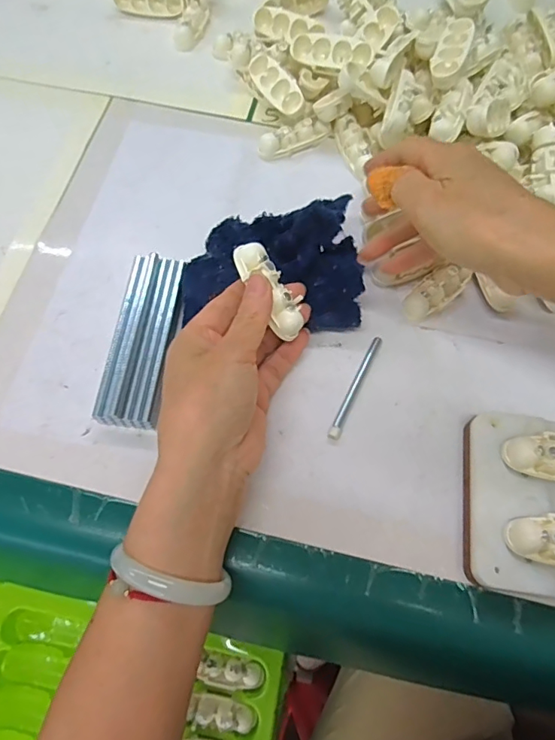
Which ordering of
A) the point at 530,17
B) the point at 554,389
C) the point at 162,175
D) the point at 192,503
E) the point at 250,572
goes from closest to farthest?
the point at 192,503
the point at 250,572
the point at 554,389
the point at 162,175
the point at 530,17

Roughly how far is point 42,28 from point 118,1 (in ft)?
0.24

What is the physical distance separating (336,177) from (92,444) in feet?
0.87

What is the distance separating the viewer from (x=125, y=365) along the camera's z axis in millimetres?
319

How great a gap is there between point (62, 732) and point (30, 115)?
435 millimetres

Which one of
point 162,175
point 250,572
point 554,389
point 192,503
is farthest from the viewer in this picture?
point 162,175

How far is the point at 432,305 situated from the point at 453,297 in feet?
0.07

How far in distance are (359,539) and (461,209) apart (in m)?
0.19

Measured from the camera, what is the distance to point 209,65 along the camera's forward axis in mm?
454

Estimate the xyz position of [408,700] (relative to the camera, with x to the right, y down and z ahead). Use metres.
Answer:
(0.105, 0.263, 0.409)

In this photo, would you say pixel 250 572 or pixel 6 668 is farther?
pixel 6 668

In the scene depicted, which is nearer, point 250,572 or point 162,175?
point 250,572

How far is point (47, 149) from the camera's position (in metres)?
0.41

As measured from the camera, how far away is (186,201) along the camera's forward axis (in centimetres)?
39.3

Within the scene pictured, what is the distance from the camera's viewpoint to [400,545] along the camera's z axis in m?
0.30

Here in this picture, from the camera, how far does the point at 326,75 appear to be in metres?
0.41

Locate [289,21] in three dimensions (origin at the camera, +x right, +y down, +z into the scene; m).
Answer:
(0.011, -0.297, 0.438)

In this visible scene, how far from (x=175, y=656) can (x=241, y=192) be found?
31.2cm

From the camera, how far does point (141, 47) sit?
46.2 cm

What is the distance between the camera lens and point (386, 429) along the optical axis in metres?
0.32

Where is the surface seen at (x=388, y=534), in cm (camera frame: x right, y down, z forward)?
(6.5, 9.6, 30.0)

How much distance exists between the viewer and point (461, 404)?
331mm

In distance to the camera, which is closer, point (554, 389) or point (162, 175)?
point (554, 389)
